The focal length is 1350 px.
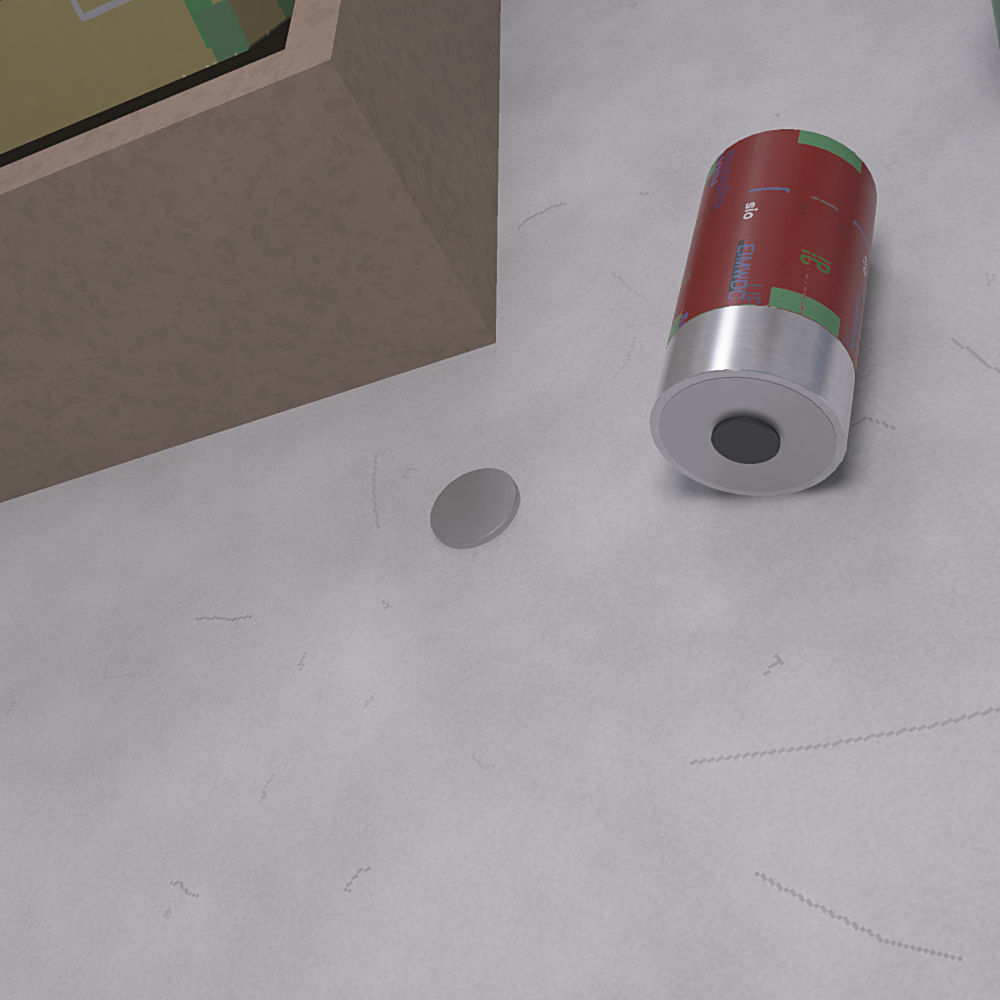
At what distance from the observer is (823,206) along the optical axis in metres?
0.238

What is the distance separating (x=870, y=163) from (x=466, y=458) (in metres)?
0.105

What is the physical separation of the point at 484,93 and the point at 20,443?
0.146 m

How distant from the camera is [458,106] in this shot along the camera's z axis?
0.321 meters

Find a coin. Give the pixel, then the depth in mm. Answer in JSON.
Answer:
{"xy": [475, 508], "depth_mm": 265}

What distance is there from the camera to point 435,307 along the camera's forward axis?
0.952 feet

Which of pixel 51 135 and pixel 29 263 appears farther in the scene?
pixel 51 135

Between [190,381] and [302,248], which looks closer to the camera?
[302,248]

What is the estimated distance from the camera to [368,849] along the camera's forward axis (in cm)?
22.7

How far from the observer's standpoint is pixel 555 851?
0.212 m

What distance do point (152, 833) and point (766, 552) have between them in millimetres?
123

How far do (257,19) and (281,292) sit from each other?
0.424ft

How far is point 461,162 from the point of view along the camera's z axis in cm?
31.1

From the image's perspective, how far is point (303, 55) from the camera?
0.828 feet

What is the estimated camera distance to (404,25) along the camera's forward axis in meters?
0.297

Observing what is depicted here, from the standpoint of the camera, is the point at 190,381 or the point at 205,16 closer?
the point at 190,381

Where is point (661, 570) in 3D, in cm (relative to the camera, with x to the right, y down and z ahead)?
(2.9, 1.2, 23.8)

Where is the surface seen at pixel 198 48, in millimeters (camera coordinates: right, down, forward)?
(-82, -123, 369)
